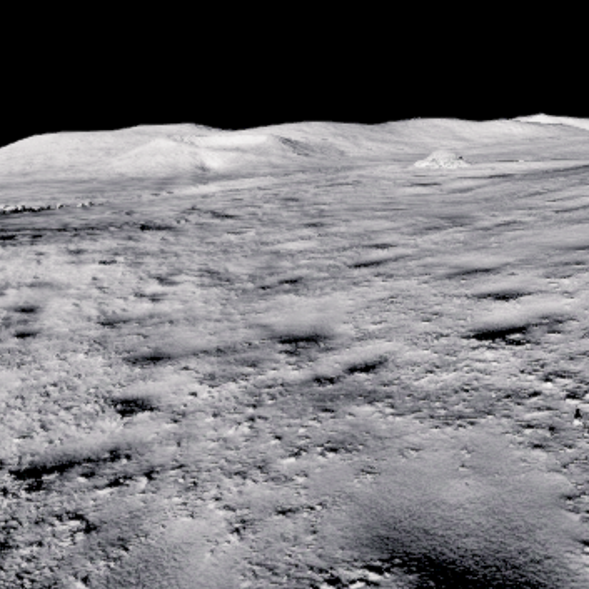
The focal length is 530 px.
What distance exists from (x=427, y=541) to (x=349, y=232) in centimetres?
904

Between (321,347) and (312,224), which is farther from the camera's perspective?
(312,224)

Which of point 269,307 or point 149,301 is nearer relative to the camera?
point 269,307

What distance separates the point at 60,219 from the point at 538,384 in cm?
2458

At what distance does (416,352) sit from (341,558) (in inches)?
106

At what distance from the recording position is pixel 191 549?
10.4 ft

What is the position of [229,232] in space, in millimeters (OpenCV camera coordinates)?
(-1651, -1653, 13951)

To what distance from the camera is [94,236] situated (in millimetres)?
15673

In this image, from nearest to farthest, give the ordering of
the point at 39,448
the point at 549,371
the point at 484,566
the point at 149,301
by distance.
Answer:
1. the point at 484,566
2. the point at 549,371
3. the point at 39,448
4. the point at 149,301

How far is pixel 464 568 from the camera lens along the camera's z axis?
101 inches

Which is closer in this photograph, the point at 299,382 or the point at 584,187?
the point at 299,382

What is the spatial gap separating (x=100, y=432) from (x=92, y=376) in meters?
1.48

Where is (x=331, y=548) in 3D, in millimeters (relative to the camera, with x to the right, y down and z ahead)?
(202, 1285, 2907)

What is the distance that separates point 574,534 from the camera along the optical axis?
2613 millimetres

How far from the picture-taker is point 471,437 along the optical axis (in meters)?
3.66

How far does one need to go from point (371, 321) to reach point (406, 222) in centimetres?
544

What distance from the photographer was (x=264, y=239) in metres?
12.5

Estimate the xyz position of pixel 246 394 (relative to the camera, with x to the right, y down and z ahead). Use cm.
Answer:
(-44, 93, 528)

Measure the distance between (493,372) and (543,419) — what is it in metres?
0.84

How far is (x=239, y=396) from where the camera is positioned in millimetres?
5276

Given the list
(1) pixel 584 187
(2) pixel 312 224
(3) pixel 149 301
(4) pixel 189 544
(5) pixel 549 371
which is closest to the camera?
(4) pixel 189 544

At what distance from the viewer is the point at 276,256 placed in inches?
428

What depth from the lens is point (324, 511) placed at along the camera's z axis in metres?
3.22
